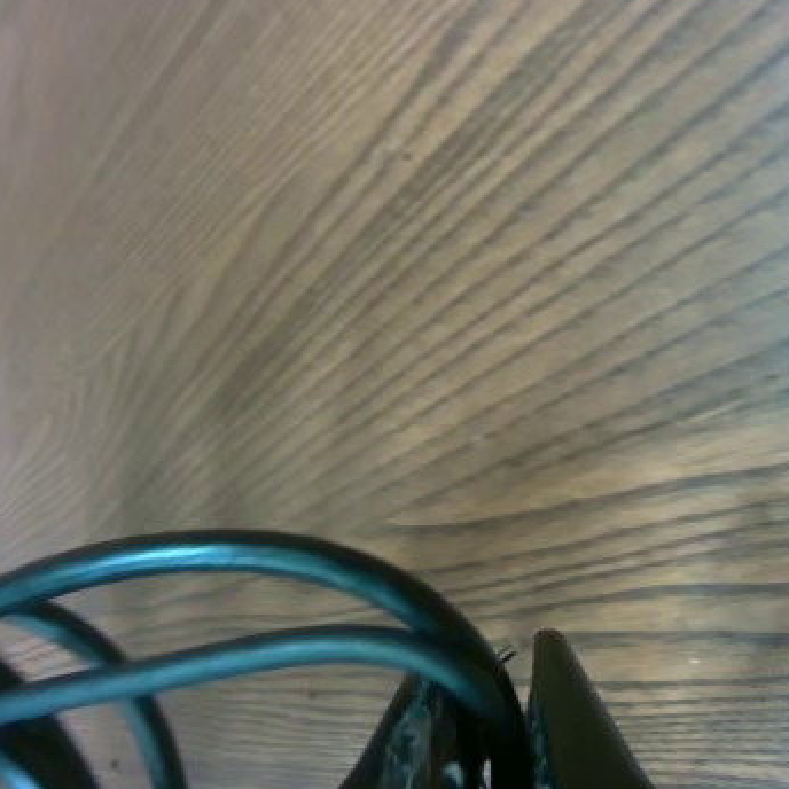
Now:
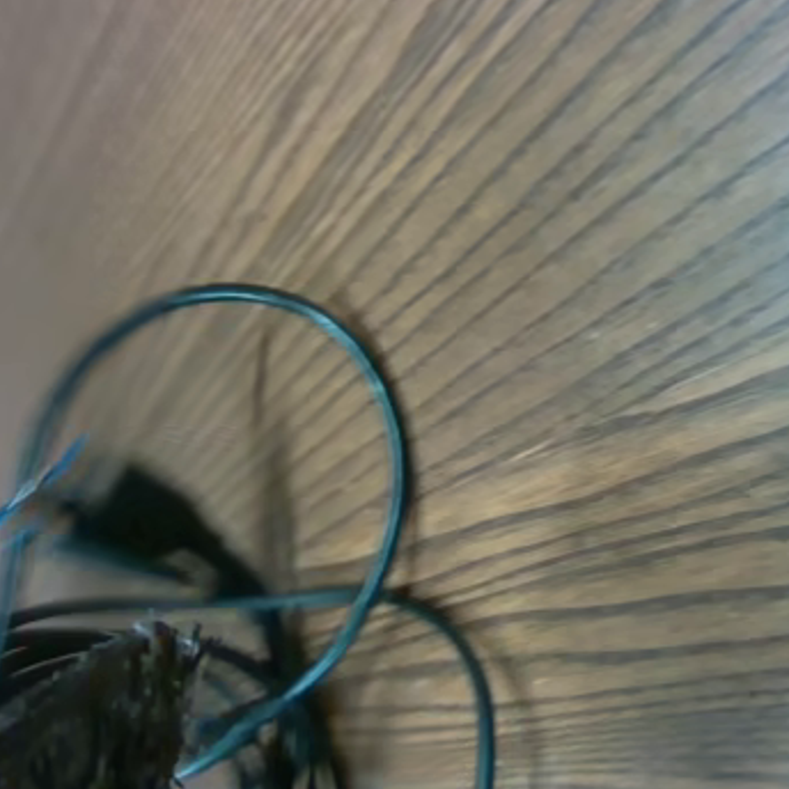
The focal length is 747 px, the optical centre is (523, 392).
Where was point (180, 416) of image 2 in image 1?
[284, 361]
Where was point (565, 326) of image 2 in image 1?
[773, 279]
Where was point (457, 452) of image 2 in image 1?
[623, 410]
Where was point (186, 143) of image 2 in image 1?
[323, 77]
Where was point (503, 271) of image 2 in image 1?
[701, 218]
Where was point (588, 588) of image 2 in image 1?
[770, 562]
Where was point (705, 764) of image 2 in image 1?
out of view
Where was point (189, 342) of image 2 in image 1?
[303, 285]
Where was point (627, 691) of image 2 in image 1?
out of view
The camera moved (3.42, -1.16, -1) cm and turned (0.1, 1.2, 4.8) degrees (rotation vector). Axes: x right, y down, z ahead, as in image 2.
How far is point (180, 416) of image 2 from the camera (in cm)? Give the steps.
Same point in image 1: (284, 361)
Lens distortion: small
Corrected for the turn = (284, 361) rotated by (-0.1, -1.2, -4.8) degrees = (265, 383)
Parallax in x = 265 - 180 = 85 px
Pixels from centre = 265 - 523 = -258 px
Depth = (focal length * move right - pixels from centre * move ahead) / parallax = (747 * 3.42 - (-258) * (-1)) / 85 = (2554.74 - 258) / 85 = 2296.74 / 85 = 27.0 cm
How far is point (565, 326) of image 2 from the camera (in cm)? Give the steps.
Same point in image 1: (773, 279)
Lens distortion: small
Corrected for the turn = (773, 279) rotated by (-0.1, -1.2, -4.8) degrees = (745, 261)
Parallax in x = 745 - 565 = 180 px
Pixels from centre = 745 - 523 = 222 px
Depth = (focal length * move right - pixels from centre * move ahead) / parallax = (747 * 3.42 - 222 * (-1)) / 180 = (2554.74 - (-222)) / 180 = 2776.74 / 180 = 15.4 cm
